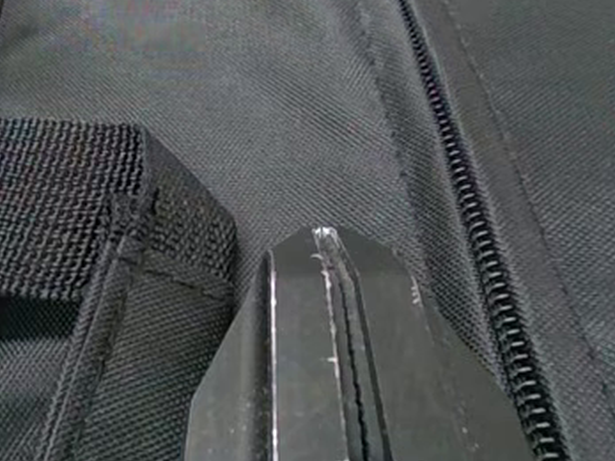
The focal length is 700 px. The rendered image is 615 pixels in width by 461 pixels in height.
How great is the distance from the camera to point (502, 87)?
4.69 inches

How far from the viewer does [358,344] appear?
6.7 centimetres

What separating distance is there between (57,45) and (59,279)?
62 mm

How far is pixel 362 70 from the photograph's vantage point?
12.4 centimetres

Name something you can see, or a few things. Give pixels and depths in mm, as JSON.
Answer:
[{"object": "handle strap", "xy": [34, 213], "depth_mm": 97}]

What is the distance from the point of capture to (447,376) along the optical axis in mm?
66

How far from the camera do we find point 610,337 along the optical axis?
0.088 m

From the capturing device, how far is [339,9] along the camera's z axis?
0.136m

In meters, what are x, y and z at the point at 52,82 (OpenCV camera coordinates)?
(-0.047, -0.027, 0.124)

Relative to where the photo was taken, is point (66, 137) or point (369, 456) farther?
point (66, 137)

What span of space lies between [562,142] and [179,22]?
2.97 inches

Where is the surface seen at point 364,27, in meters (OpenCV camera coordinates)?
(0.011, -0.039, 0.132)

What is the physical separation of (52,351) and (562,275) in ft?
0.218

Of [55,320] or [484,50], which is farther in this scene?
[484,50]

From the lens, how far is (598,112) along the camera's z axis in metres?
0.118

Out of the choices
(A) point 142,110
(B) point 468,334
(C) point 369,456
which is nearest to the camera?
(C) point 369,456

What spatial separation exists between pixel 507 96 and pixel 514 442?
70 millimetres

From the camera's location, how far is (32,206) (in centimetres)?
9.8
